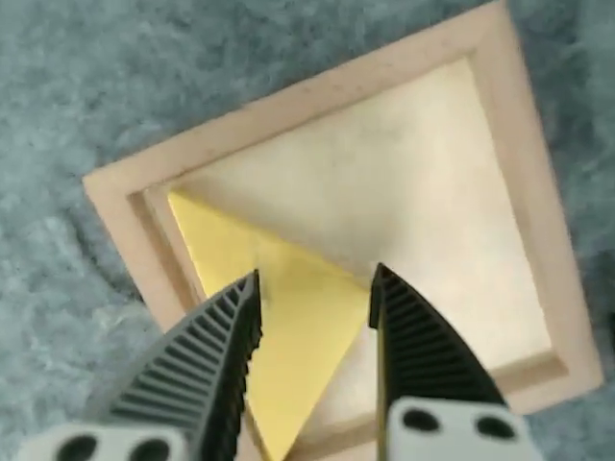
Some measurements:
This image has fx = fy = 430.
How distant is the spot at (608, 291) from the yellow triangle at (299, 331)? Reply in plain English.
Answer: distance from the yellow triangle at (299, 331) to the spot at (608, 291) is roughly 4.1 inches
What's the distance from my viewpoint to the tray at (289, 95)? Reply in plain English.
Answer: Looking through the camera, the tray at (289, 95) is about 5.1 inches away.
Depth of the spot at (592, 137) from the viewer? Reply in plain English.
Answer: The spot at (592, 137) is at a depth of 5.4 inches.
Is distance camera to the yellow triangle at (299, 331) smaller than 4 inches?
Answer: no
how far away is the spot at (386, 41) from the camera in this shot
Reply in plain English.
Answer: The range from the camera to the spot at (386, 41) is 5.1 inches.
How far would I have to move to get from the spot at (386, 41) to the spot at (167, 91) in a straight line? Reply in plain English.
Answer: The distance from the spot at (386, 41) to the spot at (167, 91) is 2.6 inches.
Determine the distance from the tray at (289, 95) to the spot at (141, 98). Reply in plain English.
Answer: The 3D distance between the tray at (289, 95) and the spot at (141, 98) comes to 1.7 inches.
